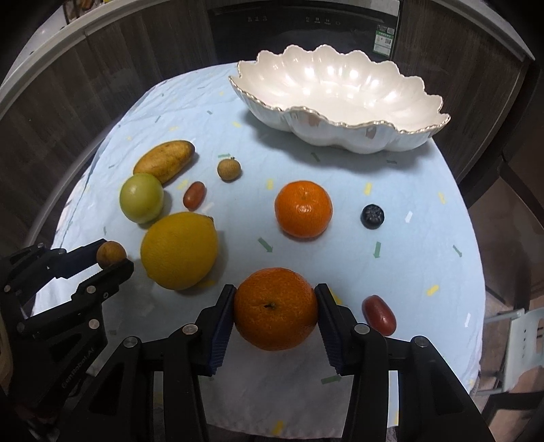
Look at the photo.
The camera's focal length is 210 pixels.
1. need distance the brown longan located at column 228, row 169 to the blueberry located at column 373, row 216
Answer in centimeters.
13.8
2. Camera distance of the blueberry in centimeters?
16.4
3. Can you estimate how far the orange tangerine located at column 275, row 318 is from the small red fruit located at column 194, row 199 in centimeters?
14.0
4. I need to know which of the dark red oval fruit located at column 379, row 315 and the orange tangerine is farther from the camera.
dark red oval fruit
